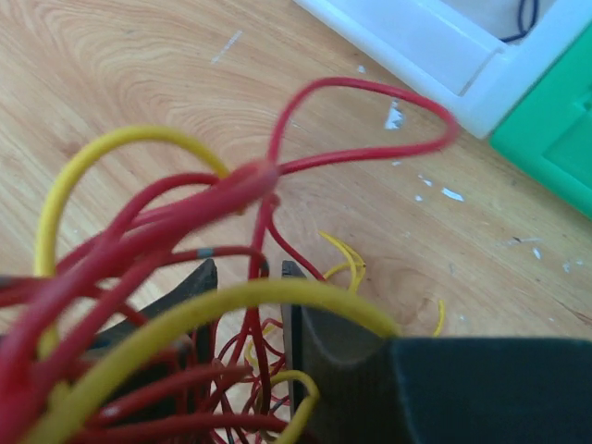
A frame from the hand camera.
To get the white plastic bin near [432, 39] over to the green plastic bin near [579, 134], would it have to go right or left in the image?

right

If we drive the gripper forward 0.032 meters, do the fingertips stop short of the point where they'd be even with the green plastic bin near [579, 134]? Return a boolean.

false

To reach the white plastic bin near [432, 39], which vertical direction in the picture must the green plastic bin near [579, 134] travel?

up

